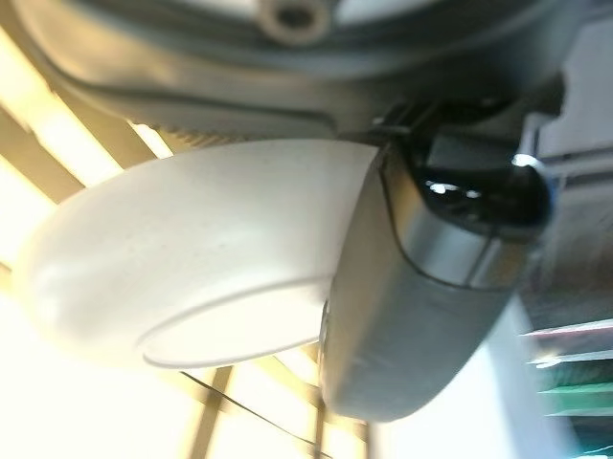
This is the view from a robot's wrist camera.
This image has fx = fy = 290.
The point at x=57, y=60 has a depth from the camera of 55mm.
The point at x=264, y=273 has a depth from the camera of 65mm.
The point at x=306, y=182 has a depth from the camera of 62mm.
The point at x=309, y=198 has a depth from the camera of 63mm.
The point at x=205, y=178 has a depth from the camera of 58mm.
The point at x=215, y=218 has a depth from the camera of 63mm.
